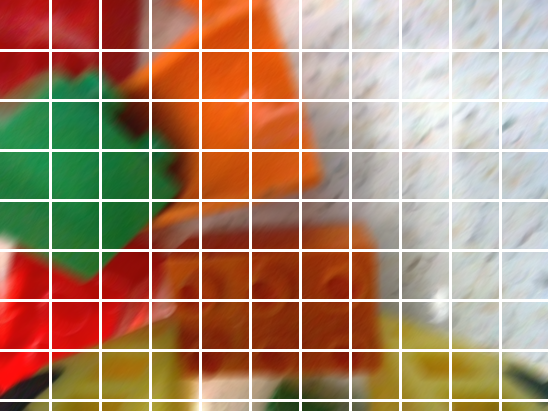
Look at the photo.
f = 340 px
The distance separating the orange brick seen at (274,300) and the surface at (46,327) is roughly 6.1cm.
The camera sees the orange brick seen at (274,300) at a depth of 7.6cm.
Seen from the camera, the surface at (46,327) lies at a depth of 8.7cm.
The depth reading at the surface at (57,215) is 6.4cm.
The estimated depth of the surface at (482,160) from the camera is 8.7cm.
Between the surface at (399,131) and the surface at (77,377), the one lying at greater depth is the surface at (399,131).
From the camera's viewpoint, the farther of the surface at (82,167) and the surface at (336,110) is the surface at (336,110).
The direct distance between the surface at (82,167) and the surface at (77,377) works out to 3.9cm.
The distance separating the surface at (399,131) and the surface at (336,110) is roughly 1.8cm.
